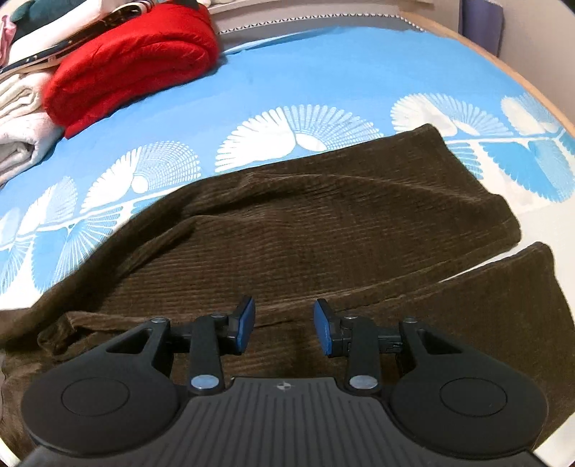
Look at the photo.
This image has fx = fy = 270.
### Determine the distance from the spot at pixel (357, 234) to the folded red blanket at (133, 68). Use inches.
27.0 in or so.

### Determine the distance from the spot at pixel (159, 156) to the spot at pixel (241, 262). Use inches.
11.5 in or so.

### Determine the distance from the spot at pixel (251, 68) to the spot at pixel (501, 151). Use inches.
23.1 in or so.

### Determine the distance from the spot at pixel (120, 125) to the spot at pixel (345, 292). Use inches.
26.0 in or so.

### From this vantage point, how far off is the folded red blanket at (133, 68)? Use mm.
Roughly 505 mm.

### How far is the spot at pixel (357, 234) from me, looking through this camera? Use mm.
I'd estimate 281 mm.

